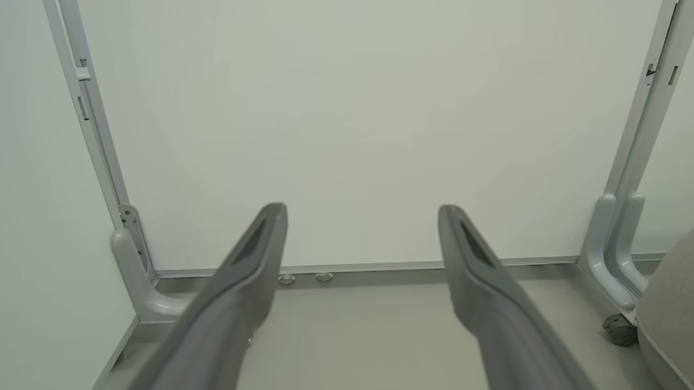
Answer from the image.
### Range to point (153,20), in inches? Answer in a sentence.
Point (153,20) lies at roughly 22.8 inches from the camera.

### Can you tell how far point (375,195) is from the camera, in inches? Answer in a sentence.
The camera's distance to point (375,195) comes out to 29.2 inches.

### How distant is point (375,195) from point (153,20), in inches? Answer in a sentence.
Point (153,20) and point (375,195) sit about 18.7 inches from each other.

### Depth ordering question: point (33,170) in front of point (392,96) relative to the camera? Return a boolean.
True

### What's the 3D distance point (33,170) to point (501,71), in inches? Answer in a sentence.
The distance of point (33,170) from point (501,71) is about 27.4 inches.

